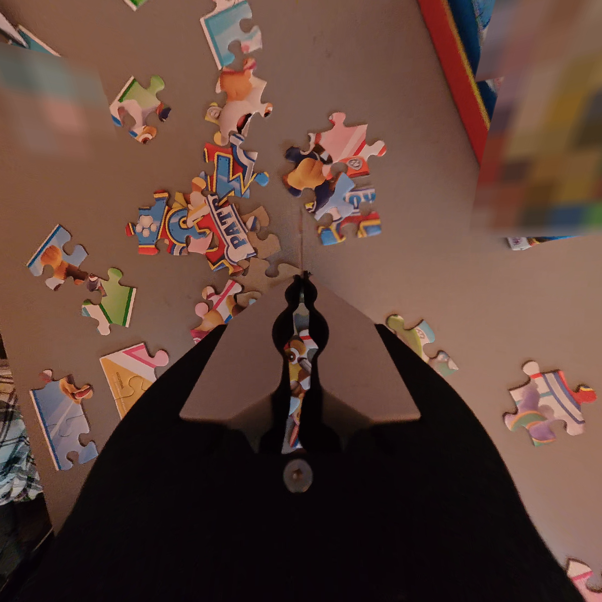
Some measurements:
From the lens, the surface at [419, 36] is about 16 centimeters away.
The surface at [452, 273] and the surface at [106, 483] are 18 centimeters apart.
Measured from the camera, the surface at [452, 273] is 16 centimeters away.
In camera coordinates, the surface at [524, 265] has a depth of 16 centimeters.
